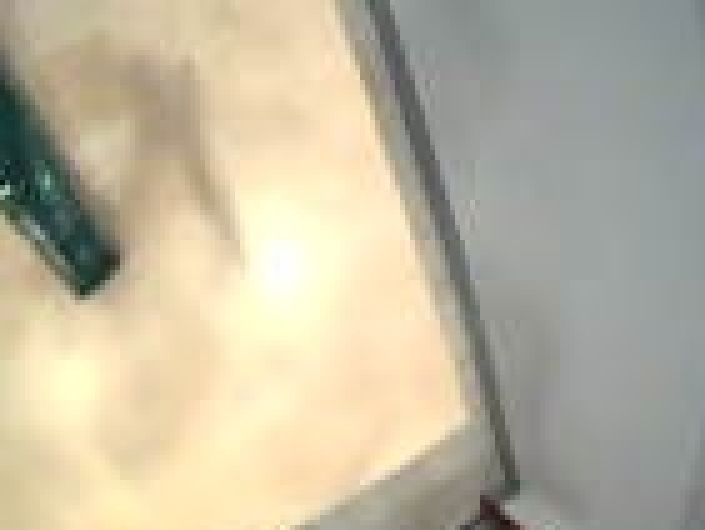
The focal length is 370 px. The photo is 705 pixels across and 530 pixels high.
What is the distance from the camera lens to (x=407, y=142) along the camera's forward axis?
3.476 ft

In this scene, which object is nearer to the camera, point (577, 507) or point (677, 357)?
point (677, 357)

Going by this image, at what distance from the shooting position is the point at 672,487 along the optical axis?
58.7 centimetres

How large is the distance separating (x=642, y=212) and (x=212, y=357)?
0.647 m

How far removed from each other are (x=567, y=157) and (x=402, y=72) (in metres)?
0.525

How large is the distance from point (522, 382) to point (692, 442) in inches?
21.24

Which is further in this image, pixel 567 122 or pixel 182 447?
pixel 567 122

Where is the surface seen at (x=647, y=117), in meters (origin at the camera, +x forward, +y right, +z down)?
(0.438, 0.434, -0.232)

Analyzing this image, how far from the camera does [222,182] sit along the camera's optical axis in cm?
21.8

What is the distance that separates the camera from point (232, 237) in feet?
0.738

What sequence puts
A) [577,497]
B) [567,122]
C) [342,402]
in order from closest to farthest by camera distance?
1. [342,402]
2. [567,122]
3. [577,497]

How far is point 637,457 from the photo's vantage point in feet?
2.229

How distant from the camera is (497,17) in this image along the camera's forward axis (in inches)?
23.98

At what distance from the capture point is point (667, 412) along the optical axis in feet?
1.860

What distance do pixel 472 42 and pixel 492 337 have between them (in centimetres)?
81.5

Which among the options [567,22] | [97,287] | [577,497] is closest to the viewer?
[97,287]

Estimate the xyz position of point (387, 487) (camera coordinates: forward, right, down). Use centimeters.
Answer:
(117.5, 10.7, 77.6)

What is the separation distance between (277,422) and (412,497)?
49.46 inches

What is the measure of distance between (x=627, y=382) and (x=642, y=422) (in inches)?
4.35

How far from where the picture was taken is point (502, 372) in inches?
43.70

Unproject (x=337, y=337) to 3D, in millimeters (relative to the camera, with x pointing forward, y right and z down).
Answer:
(257, -11, 50)

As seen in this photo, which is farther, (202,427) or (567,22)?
(567,22)

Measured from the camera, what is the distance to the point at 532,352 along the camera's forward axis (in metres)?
0.933
